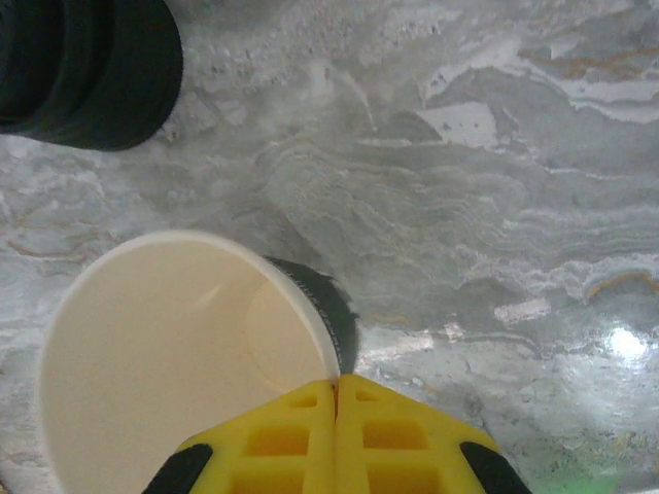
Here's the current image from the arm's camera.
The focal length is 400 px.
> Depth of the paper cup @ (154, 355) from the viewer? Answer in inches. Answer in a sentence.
The distance between the camera and the paper cup @ (154, 355) comes out to 5.5 inches.
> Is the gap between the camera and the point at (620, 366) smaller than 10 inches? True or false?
true
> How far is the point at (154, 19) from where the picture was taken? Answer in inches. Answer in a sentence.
Measured from the camera, the point at (154, 19) is 6.9 inches away.
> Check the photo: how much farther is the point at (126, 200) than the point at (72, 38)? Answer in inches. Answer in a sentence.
Subtracting the depth of the point at (72, 38) from that of the point at (126, 200) gives 3.0 inches.
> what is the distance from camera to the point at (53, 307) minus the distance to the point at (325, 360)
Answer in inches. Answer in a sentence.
The point at (53, 307) is more remote from the camera than the point at (325, 360) by 5.9 inches.
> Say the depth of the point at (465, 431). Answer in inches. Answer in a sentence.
From the viewpoint of this photo, the point at (465, 431) is 2.6 inches away.
